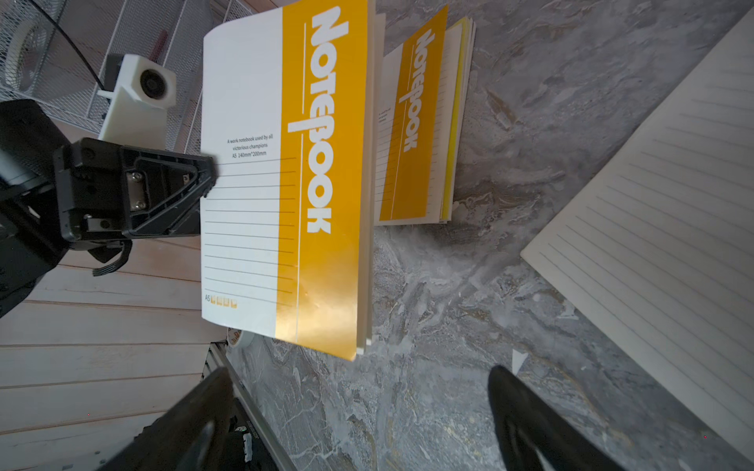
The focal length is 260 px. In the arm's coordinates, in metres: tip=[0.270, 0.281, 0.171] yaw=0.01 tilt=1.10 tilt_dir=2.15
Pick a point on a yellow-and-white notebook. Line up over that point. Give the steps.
Yellow-and-white notebook: pixel (291, 61)
Where the gripper would land: (517, 365)
Error right in the picture ≈ -0.039 m
Error up in the picture ≈ 0.167 m
Picture right, in the arm's axes = (cos(yaw), sin(yaw)) = (cos(0.01), sin(0.01)) = (1.000, 0.010)
Picture up, in the arm's axes = (-sin(yaw), cos(yaw)) = (-0.010, 1.000)
Move = error right · picture right + error up · picture up = -0.039 · (1.000, 0.010) + 0.167 · (-0.010, 1.000) = (-0.041, 0.167) m
Goal = tip + move = (0.270, 0.281) + (-0.041, 0.167) = (0.229, 0.448) m
Distance to move = √((-0.041)² + 0.167²) = 0.172 m
Lined up already (within 0.02 m)? 0.172 ≥ 0.02, so no
